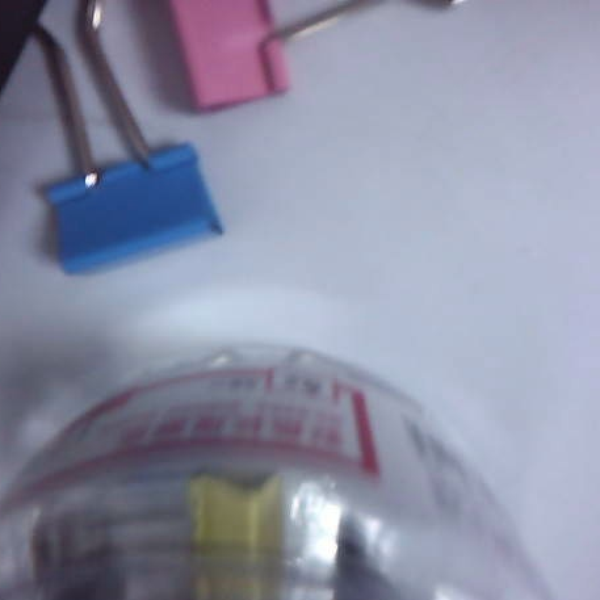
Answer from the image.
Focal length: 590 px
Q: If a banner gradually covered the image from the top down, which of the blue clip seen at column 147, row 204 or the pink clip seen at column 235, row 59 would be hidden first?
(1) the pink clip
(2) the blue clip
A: (1) the pink clip
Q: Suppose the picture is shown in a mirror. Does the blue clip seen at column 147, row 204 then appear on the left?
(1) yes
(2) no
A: (2) no
